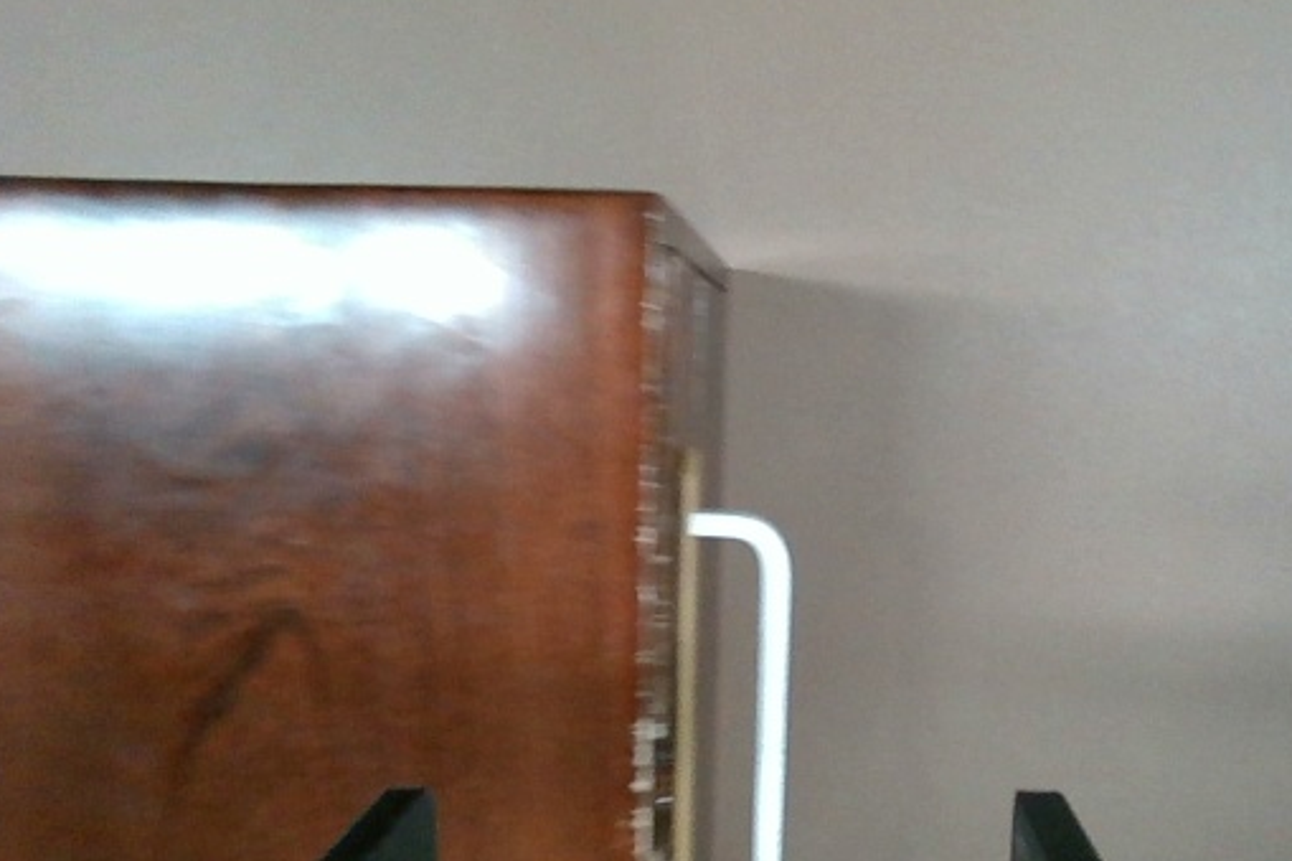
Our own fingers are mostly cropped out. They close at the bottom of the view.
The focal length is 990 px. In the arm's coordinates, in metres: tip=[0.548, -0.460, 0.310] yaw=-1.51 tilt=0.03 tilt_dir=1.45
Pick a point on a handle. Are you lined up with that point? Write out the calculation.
Handle: pixel (722, 524)
Where the gripper would land: (771, 615)
Error right in the picture: about -0.015 m
Error up in the picture: about 0.033 m
Picture right, in the arm's axes = (cos(yaw), sin(yaw)) = (cos(-1.51), sin(-1.51)) = (0.061, -0.998)
Picture up, in the arm's axes = (-sin(yaw), cos(yaw)) = (0.998, 0.061)
Move = error right * picture right + error up * picture up = -0.015 * (0.061, -0.998) + 0.033 * (0.998, 0.061) = (0.032, 0.017) m
Goal = tip + move = (0.548, -0.460) + (0.032, 0.017) = (0.580, -0.443) m
Distance to move = sqrt(0.032^2 + 0.017^2) = 0.036 m
Lined up (within 0.02 m)? 0.036 >= 0.02, so no
